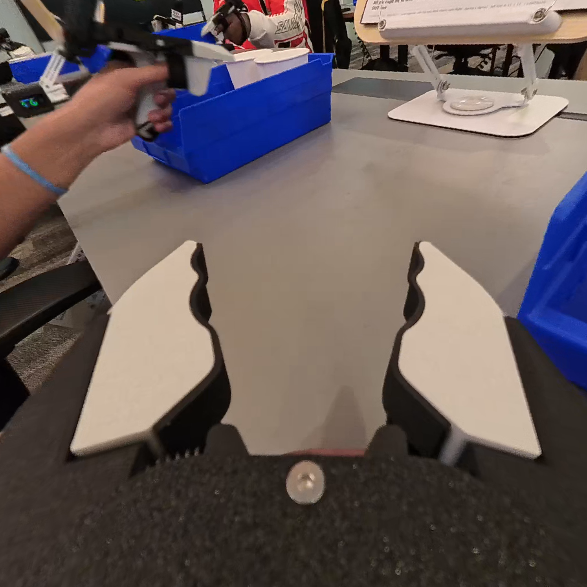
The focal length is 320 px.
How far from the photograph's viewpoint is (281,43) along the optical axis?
1.112 metres

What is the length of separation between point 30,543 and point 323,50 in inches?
69.39

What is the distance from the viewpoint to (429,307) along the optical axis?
88 mm

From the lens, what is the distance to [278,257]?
0.981ft

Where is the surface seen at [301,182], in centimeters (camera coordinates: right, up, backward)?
(1.1, 14.5, -39.6)

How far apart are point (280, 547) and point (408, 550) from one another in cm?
1.7

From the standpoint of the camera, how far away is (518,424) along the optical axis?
6.2 centimetres

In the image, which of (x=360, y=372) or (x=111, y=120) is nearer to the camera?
(x=360, y=372)

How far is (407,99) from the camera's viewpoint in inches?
21.73

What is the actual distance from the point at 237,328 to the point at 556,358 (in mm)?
198

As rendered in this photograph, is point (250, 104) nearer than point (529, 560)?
No

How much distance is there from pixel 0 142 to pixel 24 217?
2.033 metres

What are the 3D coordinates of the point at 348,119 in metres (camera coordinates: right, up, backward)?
(0.099, 0.313, -0.530)

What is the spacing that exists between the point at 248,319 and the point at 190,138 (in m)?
0.269

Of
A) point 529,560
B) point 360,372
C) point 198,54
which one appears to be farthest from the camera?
point 198,54

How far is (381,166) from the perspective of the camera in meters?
0.388

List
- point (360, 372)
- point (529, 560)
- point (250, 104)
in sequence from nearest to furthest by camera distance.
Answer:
point (529, 560)
point (360, 372)
point (250, 104)

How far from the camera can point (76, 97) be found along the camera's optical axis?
353 mm

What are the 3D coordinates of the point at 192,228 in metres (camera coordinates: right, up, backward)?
(-0.115, 0.078, -0.367)

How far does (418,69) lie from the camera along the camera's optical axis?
322.8 cm

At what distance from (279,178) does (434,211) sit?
0.207 metres

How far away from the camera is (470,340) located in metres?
0.078
